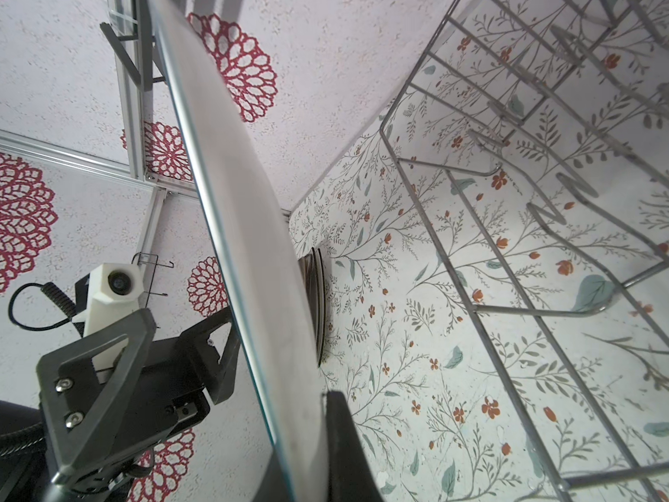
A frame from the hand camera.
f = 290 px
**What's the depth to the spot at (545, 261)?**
Looks like 253mm.

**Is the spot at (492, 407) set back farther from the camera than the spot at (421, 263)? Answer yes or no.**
No.

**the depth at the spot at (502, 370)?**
The depth is 259mm.

